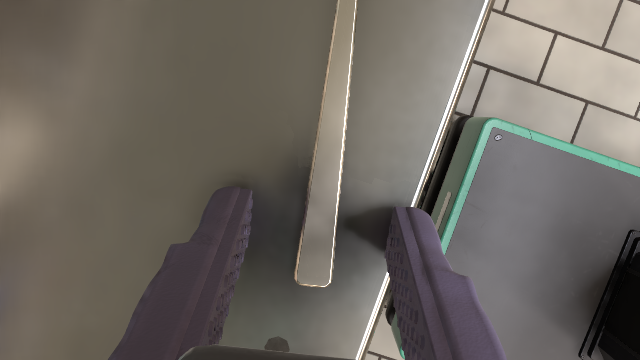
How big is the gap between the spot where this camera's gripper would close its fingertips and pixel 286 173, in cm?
1.8

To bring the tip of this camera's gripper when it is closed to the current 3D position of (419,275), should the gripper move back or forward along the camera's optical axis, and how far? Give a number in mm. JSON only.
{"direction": "back", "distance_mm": 39}

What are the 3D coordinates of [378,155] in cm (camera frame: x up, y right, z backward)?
(0.7, 1.7, -16.8)

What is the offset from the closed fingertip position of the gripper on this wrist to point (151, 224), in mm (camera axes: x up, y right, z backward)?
(-1, -51, -1)

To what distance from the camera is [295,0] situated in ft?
0.532

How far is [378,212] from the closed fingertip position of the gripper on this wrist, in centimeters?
1.8

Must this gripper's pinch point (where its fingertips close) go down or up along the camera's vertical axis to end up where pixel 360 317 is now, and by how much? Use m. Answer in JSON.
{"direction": "down", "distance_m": 0.030}

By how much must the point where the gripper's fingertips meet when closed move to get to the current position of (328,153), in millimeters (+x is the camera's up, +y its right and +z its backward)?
(20, 2, 3)

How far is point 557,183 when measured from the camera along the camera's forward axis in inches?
32.97

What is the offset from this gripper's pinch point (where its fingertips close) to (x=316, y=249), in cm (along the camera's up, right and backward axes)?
(-0.8, -0.1, 0.0)

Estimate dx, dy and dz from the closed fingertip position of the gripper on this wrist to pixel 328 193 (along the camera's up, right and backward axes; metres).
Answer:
(0.009, 0.002, 0.002)

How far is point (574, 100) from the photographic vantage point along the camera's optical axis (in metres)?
1.064

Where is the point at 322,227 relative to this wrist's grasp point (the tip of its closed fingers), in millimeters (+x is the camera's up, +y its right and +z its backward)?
(-1, 1, 1)

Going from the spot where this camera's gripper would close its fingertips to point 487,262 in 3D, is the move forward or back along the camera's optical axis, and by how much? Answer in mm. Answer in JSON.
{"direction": "forward", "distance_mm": 683}

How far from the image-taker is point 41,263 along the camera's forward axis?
0.171 metres

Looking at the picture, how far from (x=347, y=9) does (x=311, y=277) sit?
0.259ft

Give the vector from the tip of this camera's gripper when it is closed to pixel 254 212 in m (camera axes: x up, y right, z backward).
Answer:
(0.003, -0.020, -0.001)

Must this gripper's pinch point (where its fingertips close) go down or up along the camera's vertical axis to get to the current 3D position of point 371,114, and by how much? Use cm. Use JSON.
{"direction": "up", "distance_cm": 3.2}
